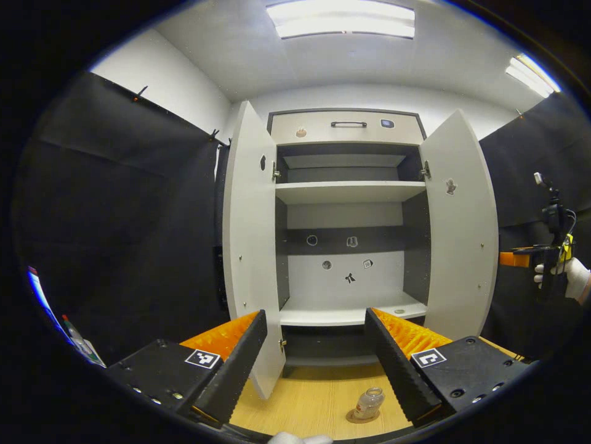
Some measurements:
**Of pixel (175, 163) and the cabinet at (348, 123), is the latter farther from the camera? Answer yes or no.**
No.

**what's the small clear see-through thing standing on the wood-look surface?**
a small jar or bottle

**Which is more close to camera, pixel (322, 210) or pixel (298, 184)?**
Pixel (298, 184).

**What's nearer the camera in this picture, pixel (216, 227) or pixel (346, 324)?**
Pixel (346, 324).

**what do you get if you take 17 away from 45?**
45 minus 17 is 28.

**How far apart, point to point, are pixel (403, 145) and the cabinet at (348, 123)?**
18.4 cm.

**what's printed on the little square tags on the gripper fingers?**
black and white fiducial marker patterns

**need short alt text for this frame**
Gripper facing an open, mostly empty cabinet

